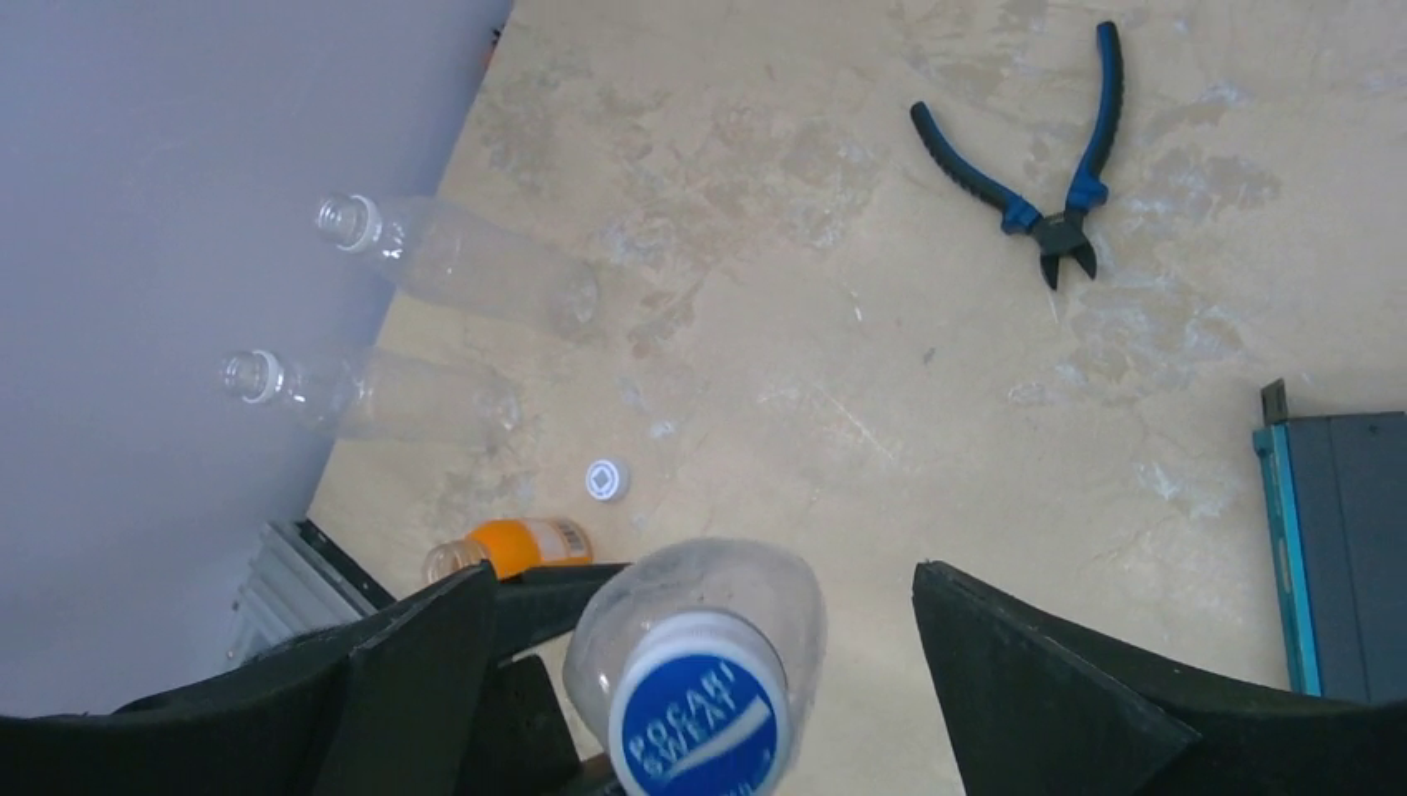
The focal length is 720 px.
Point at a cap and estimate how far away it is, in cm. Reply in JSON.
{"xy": [701, 720], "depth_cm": 11.3}
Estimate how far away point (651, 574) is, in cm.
16.6
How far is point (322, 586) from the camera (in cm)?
66.5
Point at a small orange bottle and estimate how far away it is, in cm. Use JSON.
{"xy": [520, 546], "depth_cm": 47.9}
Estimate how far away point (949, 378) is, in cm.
43.5
